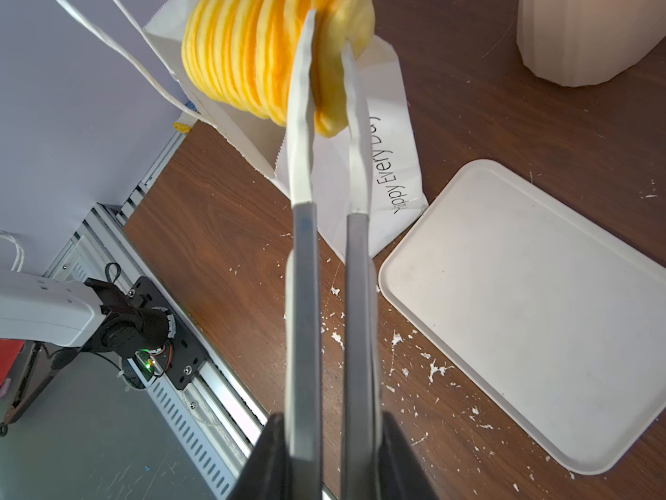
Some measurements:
Tell me the distance between the camera and pixel column 186, row 422. Use a full sentence.
Answer: The distance between the lens and pixel column 186, row 422 is 0.478m.
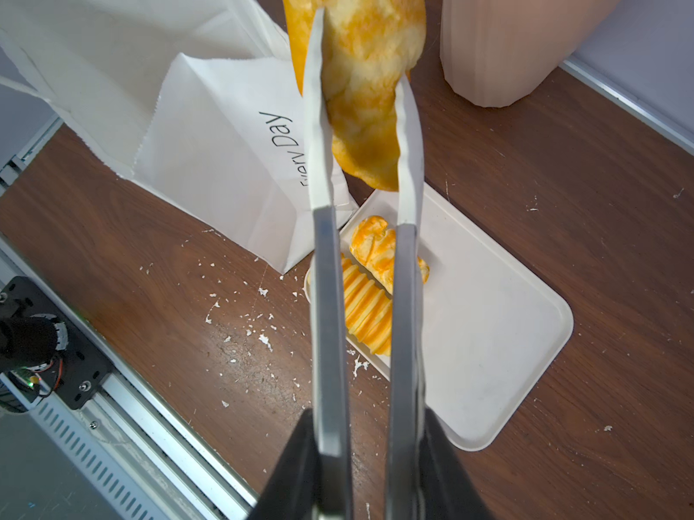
Tell me the distance between the camera and pixel column 646, row 49. Use a full sentence.
Answer: The distance between the lens and pixel column 646, row 49 is 0.373m.
